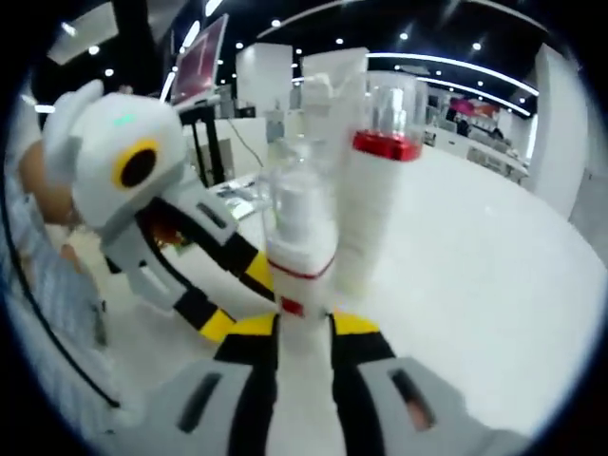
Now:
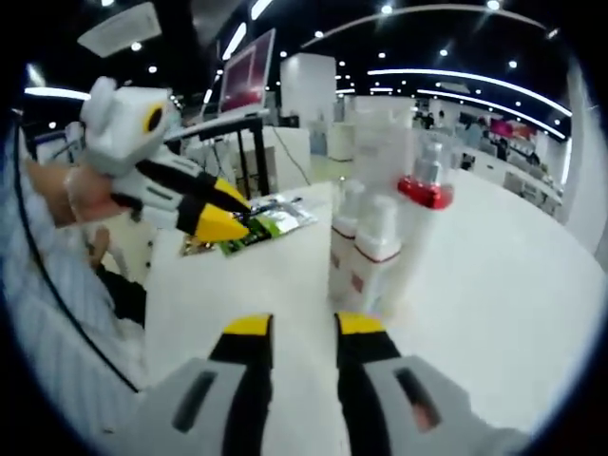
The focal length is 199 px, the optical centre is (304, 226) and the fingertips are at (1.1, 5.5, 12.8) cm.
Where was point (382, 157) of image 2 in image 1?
[334, 113]
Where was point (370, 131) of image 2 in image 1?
[320, 90]
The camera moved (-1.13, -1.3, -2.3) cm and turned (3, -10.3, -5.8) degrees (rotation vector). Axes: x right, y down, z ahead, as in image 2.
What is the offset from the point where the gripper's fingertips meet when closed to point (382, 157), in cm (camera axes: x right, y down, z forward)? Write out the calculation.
In image 1: (334, 113)
Lens distortion: too large to triangulate
Estimated depth ≈ 13.8 cm
Right of the camera ≈ 5.9 cm
Down from the camera ≈ -5.3 cm
Offset = (right, down, depth) - fingertips = (5.9, -5.3, 13.8) - (1.1, 5.5, 12.8) = (4.8, -10.8, 1.0) cm
Is that point where the fingertips would close? no
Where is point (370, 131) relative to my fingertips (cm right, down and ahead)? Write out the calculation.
In image 1: (320, 90)
Lens distortion: too large to triangulate
Estimated depth ≈ 14.2 cm
Right of the camera ≈ 5.3 cm
Down from the camera ≈ -7.7 cm
Offset = (right, down, depth) - fingertips = (5.3, -7.7, 14.2) - (1.1, 5.5, 12.8) = (4.2, -13.2, 1.4) cm
Is that point where the fingertips would close? no
